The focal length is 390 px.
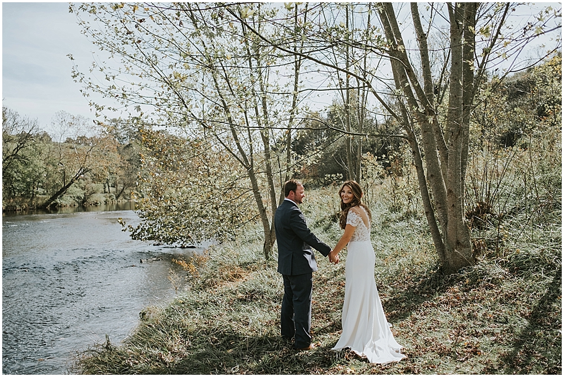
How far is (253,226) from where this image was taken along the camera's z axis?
12562 millimetres

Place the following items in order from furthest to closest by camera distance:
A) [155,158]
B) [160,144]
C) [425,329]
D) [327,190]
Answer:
[327,190] → [160,144] → [155,158] → [425,329]

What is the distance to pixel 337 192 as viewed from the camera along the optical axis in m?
12.5

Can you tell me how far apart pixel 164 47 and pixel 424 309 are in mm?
6333

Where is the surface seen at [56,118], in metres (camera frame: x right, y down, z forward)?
(-15.92, -4.98, 27.62)

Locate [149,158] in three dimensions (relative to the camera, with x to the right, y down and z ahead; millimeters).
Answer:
(-2646, -595, 7789)

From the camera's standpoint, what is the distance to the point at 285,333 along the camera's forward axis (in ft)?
15.5

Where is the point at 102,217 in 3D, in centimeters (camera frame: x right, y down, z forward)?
(-1066, 171, 2320)

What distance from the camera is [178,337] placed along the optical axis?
5094mm

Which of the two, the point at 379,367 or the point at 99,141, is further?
the point at 99,141

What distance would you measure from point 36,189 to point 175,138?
75.9 ft

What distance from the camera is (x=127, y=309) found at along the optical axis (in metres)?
7.94

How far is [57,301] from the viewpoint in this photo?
9.01 meters

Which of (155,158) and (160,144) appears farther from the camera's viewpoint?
(160,144)

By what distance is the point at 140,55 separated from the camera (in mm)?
7703

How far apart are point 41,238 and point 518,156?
17.4 m

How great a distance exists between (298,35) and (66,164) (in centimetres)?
2783

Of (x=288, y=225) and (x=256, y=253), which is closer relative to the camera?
(x=288, y=225)

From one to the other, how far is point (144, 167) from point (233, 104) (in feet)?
15.2

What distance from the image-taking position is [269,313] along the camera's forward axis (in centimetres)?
573

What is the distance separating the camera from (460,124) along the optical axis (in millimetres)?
5789

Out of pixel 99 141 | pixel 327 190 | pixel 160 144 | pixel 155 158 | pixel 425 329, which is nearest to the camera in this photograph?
pixel 425 329

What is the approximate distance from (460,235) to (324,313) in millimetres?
2389
